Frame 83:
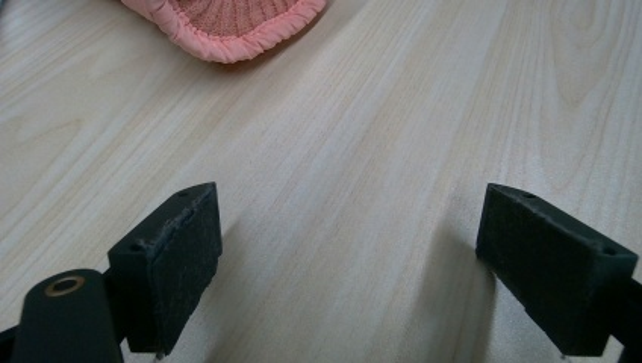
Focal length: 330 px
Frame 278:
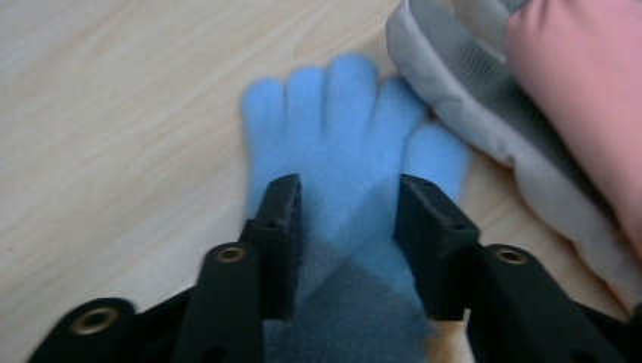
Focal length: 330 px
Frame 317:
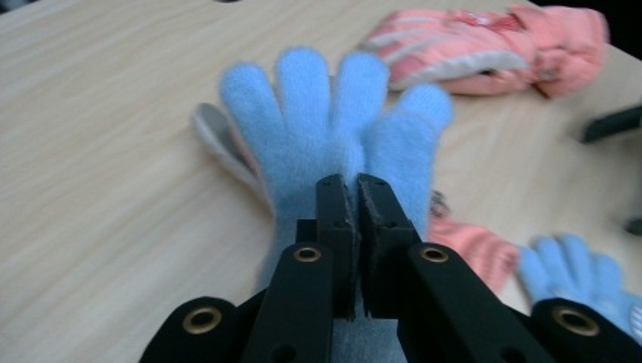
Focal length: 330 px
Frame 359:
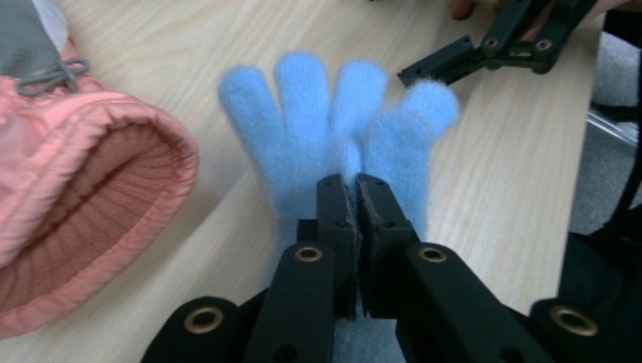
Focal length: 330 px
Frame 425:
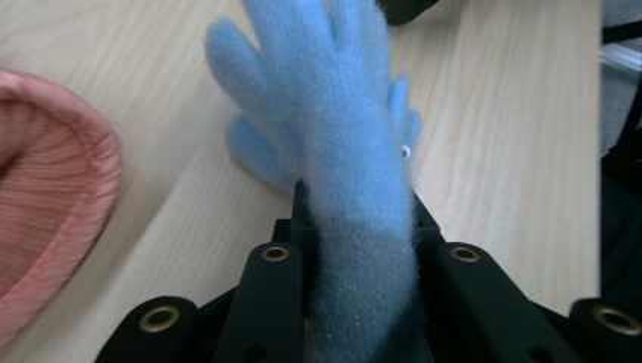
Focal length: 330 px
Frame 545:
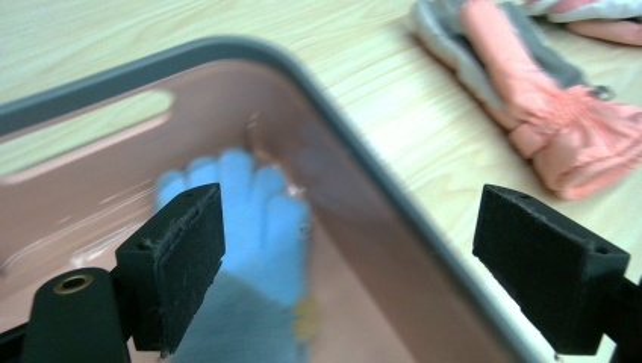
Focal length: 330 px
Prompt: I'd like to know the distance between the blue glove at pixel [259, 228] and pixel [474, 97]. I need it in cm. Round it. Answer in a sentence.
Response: As the crow flies, the blue glove at pixel [259, 228] to pixel [474, 97] is 21 centimeters.

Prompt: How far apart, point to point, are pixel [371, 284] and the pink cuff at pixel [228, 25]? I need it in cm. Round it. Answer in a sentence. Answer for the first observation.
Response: In the real scene, pixel [371, 284] and the pink cuff at pixel [228, 25] are separated by 11 centimeters, point to point.

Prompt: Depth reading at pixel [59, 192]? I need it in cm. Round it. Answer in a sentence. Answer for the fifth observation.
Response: The camera's distance to pixel [59, 192] comes out to 10 centimeters.

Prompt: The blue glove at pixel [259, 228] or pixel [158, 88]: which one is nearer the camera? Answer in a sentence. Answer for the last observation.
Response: Out of the blue glove at pixel [259, 228] and pixel [158, 88], closest to the camera is pixel [158, 88].

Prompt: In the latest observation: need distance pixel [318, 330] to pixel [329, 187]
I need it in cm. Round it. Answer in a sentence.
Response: Measured point to point, pixel [318, 330] and pixel [329, 187] are 8 centimeters apart.

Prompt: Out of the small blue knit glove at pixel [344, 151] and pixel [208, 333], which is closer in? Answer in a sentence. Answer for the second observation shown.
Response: In the depth comparison of the small blue knit glove at pixel [344, 151] and pixel [208, 333], the closer one is pixel [208, 333].

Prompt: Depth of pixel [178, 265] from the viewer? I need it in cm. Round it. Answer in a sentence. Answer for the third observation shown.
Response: The camera sees pixel [178, 265] at a depth of 19 centimeters.

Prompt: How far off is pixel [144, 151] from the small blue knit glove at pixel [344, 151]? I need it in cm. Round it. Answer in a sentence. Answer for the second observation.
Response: Going straight from the small blue knit glove at pixel [344, 151] to pixel [144, 151] covers 9 centimeters.

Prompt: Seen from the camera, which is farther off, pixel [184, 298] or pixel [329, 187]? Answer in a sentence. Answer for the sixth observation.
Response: Of pixel [184, 298] and pixel [329, 187], the one farther from the camera is pixel [329, 187].

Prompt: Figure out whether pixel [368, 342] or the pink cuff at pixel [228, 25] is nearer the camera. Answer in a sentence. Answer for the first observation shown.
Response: In the comparison between the pink cuff at pixel [228, 25] and pixel [368, 342], the closer to the camera is pixel [368, 342].

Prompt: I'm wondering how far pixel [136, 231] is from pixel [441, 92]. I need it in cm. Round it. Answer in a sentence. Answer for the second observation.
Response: The straight-line distance between pixel [441, 92] and pixel [136, 231] is 12 centimeters.

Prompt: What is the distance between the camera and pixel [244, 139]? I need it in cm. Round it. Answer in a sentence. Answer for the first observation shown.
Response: Looking through the camera, pixel [244, 139] is about 12 centimeters away.

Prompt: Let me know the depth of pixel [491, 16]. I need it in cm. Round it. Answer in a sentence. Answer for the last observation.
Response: Along the camera's viewing axis, pixel [491, 16] is 25 centimeters out.

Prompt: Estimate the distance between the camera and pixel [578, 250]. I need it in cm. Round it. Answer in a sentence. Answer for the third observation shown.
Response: Pixel [578, 250] lies at roughly 22 centimeters from the camera.

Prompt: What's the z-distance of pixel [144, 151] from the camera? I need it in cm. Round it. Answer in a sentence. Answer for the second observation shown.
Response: Pixel [144, 151] appears at a camera distance of 14 centimeters.

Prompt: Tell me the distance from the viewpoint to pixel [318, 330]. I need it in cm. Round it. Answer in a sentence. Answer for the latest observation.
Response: Measured from the camera, pixel [318, 330] is 18 centimeters away.

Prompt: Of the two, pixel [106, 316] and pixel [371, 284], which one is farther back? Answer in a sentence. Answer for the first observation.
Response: Of the pair pixel [106, 316] and pixel [371, 284], the one farther out is pixel [371, 284].

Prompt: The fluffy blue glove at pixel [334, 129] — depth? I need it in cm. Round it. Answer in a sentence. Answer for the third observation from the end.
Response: The camera sees the fluffy blue glove at pixel [334, 129] at a depth of 15 centimeters.

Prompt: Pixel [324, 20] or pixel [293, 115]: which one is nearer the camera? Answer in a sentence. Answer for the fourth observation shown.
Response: Comparing how far pixel [324, 20] and pixel [293, 115] are from the camera, the nearer is pixel [293, 115].

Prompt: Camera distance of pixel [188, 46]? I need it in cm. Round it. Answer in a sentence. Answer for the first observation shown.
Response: The estimated depth of pixel [188, 46] from the camera is 11 centimeters.

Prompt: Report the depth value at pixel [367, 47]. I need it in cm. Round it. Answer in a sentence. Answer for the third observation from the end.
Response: Pixel [367, 47] appears at a camera distance of 21 centimeters.

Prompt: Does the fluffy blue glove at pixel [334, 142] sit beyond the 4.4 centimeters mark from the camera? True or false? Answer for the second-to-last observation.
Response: True.

